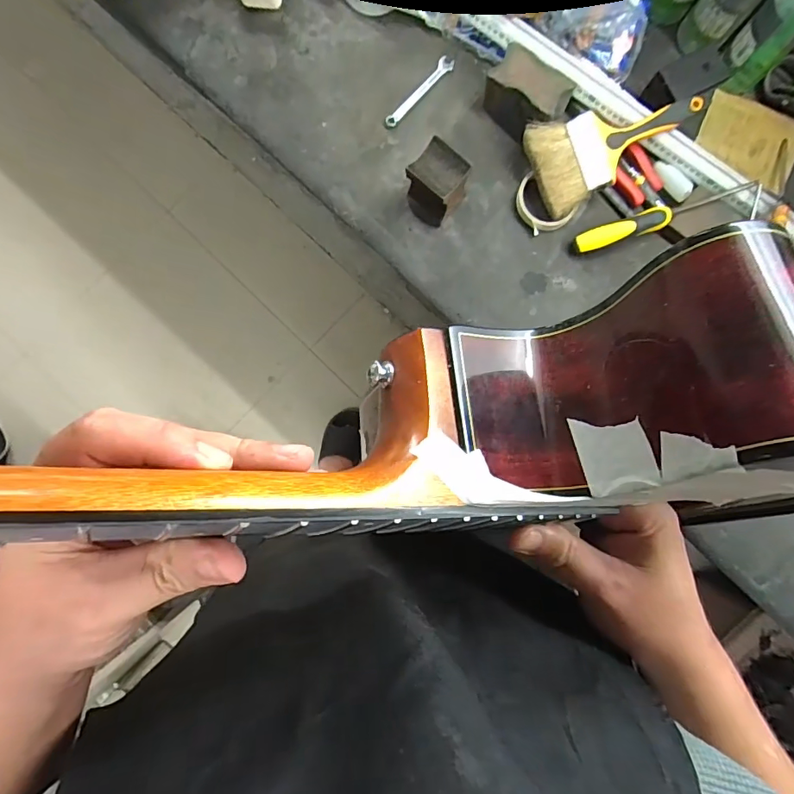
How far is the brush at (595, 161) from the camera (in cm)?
64.0
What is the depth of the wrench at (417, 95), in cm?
69.6
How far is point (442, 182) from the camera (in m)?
0.615
